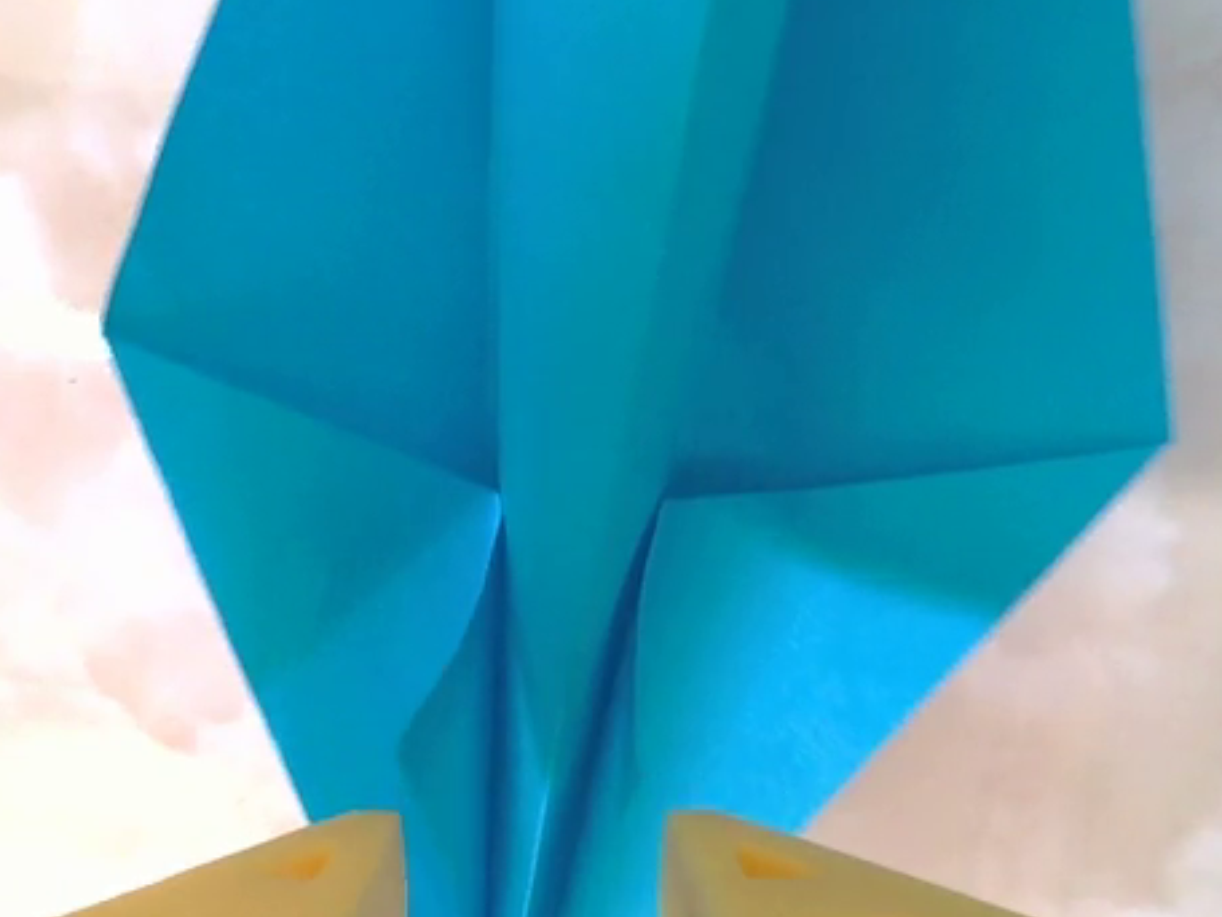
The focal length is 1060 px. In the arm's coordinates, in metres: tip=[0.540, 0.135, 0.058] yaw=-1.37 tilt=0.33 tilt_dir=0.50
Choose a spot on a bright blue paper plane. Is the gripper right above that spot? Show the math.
Bright blue paper plane: pixel (631, 328)
Spot straight below the gripper: (566, 690)
Error right in the picture ≈ 0.007 m
Error up in the picture ≈ 0.046 m
Picture right, in the arm's axes = (cos(yaw), sin(yaw)) = (cos(-1.37), sin(-1.37)) = (0.199, -0.980)
Picture up, in the arm's axes = (-sin(yaw), cos(yaw)) = (0.980, 0.199)
Move = error right × picture right + error up × picture up = 0.007 × (0.199, -0.980) + 0.046 × (0.980, 0.199) = (0.046, 0.002) m
Goal = tip + move = (0.540, 0.135) + (0.046, 0.002) = (0.586, 0.137) m
Length of the move = √(0.046² + 0.002²) = 0.046 m
Lined up (within 0.02 m)? 0.046 ≥ 0.02, so no
